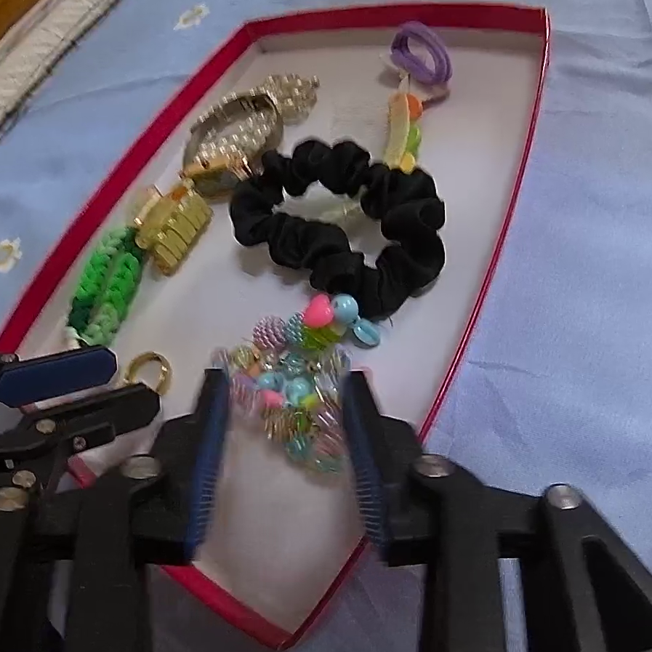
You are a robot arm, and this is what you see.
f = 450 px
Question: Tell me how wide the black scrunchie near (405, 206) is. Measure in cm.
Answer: About 4.9 centimeters

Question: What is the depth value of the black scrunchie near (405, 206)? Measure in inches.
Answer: About 5.7 inches

